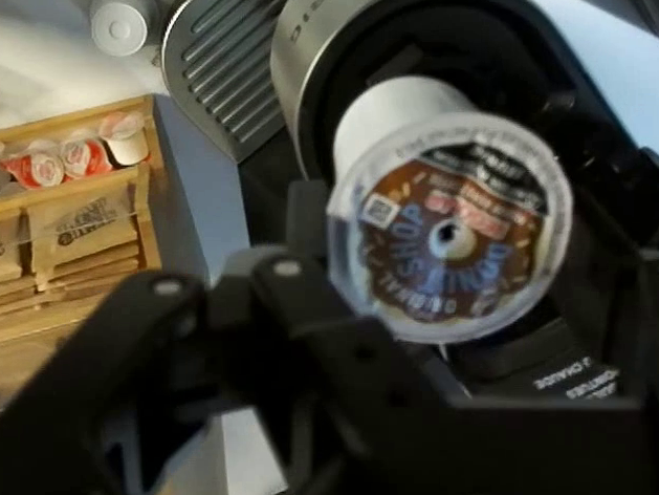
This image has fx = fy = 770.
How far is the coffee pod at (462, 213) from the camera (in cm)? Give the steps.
Physical size ≈ 4.9 cm
Endpoints: (329, 202), (569, 223)
Size in pixels = √((569 - 329)² + (223 - 202)²) = 241 px
Depth = focal length × physical size / size in pixels = 770 × 4.9 / 241 = 15.7 cm
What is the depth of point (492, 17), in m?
0.308
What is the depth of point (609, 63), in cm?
64.8
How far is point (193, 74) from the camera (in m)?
0.554
